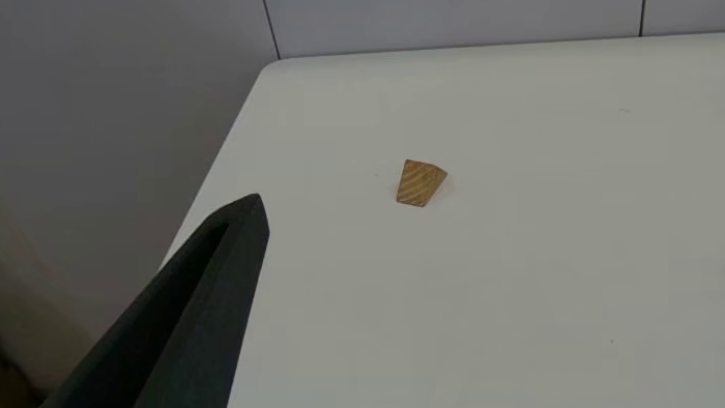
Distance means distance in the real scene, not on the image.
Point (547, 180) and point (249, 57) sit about 41 centimetres from each other.
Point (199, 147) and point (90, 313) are 42 centimetres apart.
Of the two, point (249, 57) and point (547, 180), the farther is point (249, 57).
